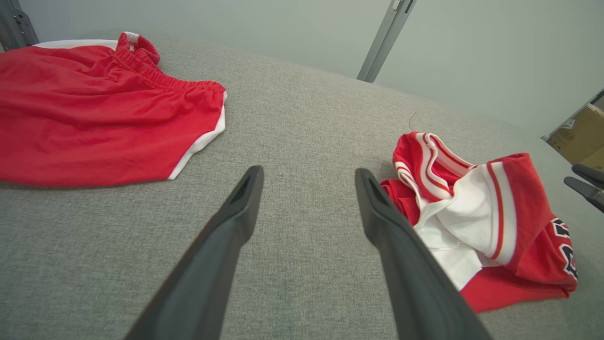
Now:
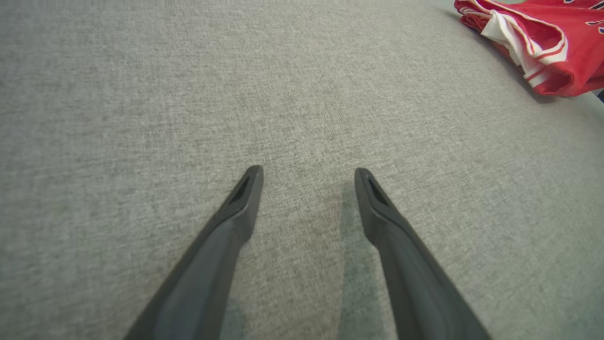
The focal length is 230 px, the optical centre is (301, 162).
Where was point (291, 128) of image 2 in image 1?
[352, 143]
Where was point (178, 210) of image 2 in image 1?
[313, 153]
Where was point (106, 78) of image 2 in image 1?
[293, 113]
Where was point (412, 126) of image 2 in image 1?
hidden
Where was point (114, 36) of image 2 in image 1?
[295, 101]
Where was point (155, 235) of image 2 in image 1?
[306, 156]
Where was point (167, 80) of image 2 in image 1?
[312, 118]
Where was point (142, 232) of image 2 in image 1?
[303, 154]
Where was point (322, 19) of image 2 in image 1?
[375, 108]
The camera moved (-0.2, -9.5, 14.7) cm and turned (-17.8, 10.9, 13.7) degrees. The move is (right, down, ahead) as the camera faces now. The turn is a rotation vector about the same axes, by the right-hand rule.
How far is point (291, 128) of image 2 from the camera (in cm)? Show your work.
Same point in image 1: (352, 143)
Lens distortion: small
With the camera's turn undone = (352, 143) rotated by (17.8, -10.9, -13.7) degrees = (295, 61)
Parallax in y = 61 − 128 = -67 px
Pixels from centre = 61 − 162 = -101 px
Depth = (focal length × move down − pixels from centre × move ahead) / parallax = (230 × (-9.5) − (-101) × 14.7) / (-67) = (-2185 − (-1484.7)) / (-67) = -700.3 / (-67) = 10.5 cm
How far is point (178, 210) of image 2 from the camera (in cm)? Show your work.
Same point in image 1: (313, 153)
Lens distortion: small
With the camera's turn undone = (313, 153) rotated by (17.8, -10.9, -13.7) degrees = (257, 81)
Parallax in y = 81 − 210 = -129 px
Pixels from centre = 81 − 162 = -81 px
Depth = (focal length × move down − pixels from centre × move ahead) / parallax = (230 × (-9.5) − (-81) × 14.7) / (-129) = (-2185 − (-1190.7)) / (-129) = -994.3 / (-129) = 7.7 cm
